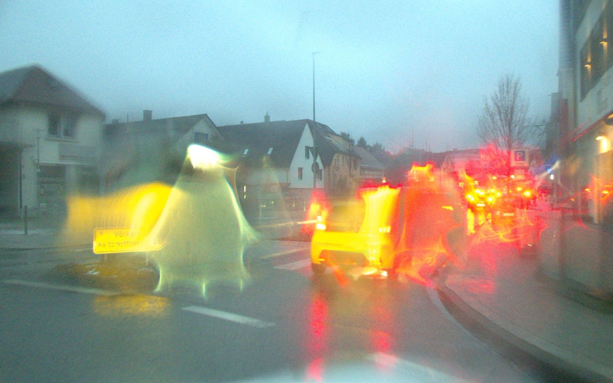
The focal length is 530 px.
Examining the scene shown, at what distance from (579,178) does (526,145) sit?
5605 millimetres

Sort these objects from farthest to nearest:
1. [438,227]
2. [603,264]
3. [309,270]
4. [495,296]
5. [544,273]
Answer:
[438,227], [309,270], [544,273], [495,296], [603,264]

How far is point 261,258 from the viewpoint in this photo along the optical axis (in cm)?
1268

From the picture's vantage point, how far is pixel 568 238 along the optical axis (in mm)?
7819

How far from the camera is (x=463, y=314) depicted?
22.8 feet

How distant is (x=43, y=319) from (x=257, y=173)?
5336 centimetres

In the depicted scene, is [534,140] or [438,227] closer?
[438,227]

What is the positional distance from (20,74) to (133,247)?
30918 millimetres

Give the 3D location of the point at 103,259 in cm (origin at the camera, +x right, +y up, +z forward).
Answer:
(-372, -119, 969)

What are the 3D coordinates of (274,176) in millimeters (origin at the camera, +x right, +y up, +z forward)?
(-3595, 1644, 58769)

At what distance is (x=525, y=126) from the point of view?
31.6 metres

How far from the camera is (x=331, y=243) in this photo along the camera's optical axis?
9745 mm

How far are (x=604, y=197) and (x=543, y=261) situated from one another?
29.5ft

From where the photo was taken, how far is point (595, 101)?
53.4ft

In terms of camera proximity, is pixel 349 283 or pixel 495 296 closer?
pixel 495 296

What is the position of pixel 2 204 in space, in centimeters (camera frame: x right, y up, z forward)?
(-1808, -72, 3145)

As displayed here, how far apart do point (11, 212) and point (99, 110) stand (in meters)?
8.23

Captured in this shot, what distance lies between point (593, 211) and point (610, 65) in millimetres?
5123

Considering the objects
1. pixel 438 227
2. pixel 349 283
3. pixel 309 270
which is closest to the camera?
pixel 349 283

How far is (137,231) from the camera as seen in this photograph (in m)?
9.95

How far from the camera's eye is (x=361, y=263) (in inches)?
375

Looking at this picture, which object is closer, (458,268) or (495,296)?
(495,296)

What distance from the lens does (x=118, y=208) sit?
1414 inches
